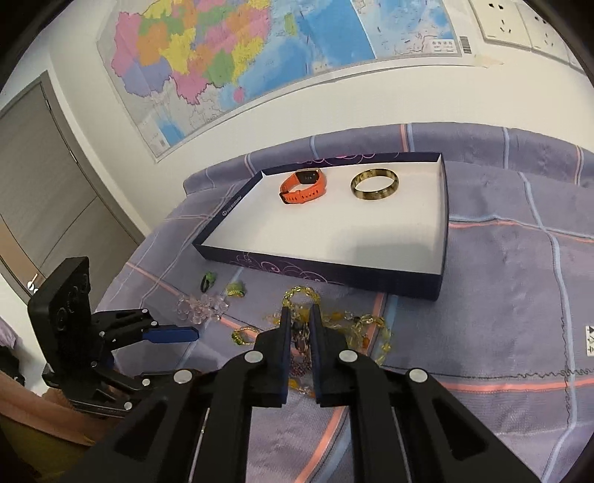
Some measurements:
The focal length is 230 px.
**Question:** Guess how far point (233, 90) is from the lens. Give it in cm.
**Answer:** 36.4 centimetres.

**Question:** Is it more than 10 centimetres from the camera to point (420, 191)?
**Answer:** Yes.

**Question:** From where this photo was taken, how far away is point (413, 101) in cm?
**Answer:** 25.4 centimetres.

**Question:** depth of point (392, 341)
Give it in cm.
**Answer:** 14.1 centimetres.

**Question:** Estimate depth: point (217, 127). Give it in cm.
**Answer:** 46.1 centimetres.

